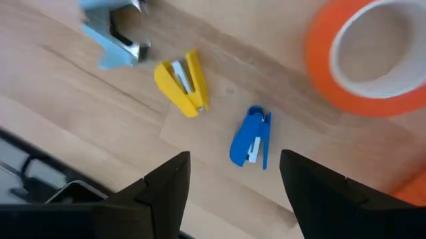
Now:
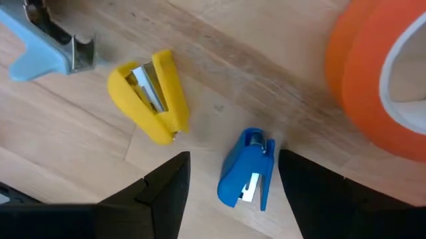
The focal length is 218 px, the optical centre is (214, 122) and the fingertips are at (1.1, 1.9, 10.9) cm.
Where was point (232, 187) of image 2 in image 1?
[240, 150]
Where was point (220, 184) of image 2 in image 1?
[231, 148]
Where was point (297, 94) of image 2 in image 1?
[286, 79]
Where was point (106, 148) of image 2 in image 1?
[145, 128]
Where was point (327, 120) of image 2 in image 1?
[310, 98]
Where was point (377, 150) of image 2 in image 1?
[352, 120]
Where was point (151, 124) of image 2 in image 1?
[183, 101]
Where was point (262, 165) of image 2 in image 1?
[262, 130]
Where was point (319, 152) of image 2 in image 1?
[306, 123]
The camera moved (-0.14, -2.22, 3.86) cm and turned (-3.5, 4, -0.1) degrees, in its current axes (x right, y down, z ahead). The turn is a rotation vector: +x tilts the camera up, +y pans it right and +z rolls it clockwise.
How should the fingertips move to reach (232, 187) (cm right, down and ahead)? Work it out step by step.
Match in image 1: (240, 150)
Lens distortion: small
Corrected for the turn = (240, 150) rotated by (3.5, -4, 0.1) degrees = (225, 136)
Disparity in y = 136 − 187 = -51 px
Pixels from centre = 136 − 122 = 14 px
Depth = (focal length × move down − pixels from centre × move ahead) ÷ disparity = (218 × (-2.22) − 14 × 3.86) ÷ (-51) = (-483.96 − 54.04) ÷ (-51) = -538 ÷ (-51) = 10.5 cm
Right of the camera = (x − centre x) × depth ÷ focal length = (232 − 214) × 10.5 ÷ 218 = 0.9 cm
Down from the camera = (y − centre y) × depth ÷ focal length = (187 − 122) × 10.5 ÷ 218 = 3.1 cm
Offset = (right, down, depth) − fingertips = (0.9, 3.1, 10.5) − (1.1, 1.9, 10.9) = (-0.2, 1.2, -0.4) cm
Between the fingers? maybe
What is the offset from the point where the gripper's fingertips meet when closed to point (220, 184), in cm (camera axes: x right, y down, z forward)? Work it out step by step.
Match in image 1: (231, 148)
Lens distortion: small
Corrected for the turn = (231, 148) rotated by (3.5, -4, 0.1) degrees = (216, 135)
Disparity in y = 135 − 184 = -49 px
Pixels from centre = 135 − 122 = 13 px
Depth = (focal length × move down − pixels from centre × move ahead) ÷ disparity = (218 × (-2.22) − 13 × 3.86) ÷ (-49) = (-483.96 − 50.18) ÷ (-49) = -534.14 ÷ (-49) = 10.9 cm
Right of the camera = (x − centre x) × depth ÷ focal length = (220 − 214) × 10.9 ÷ 218 = 0.3 cm
Down from the camera = (y − centre y) × depth ÷ focal length = (184 − 122) × 10.9 ÷ 218 = 3.1 cm
Offset = (right, down, depth) − fingertips = (0.3, 3.1, 10.9) − (1.1, 1.9, 10.9) = (-0.8, 1.2, 0.0) cm
Between the fingers? maybe
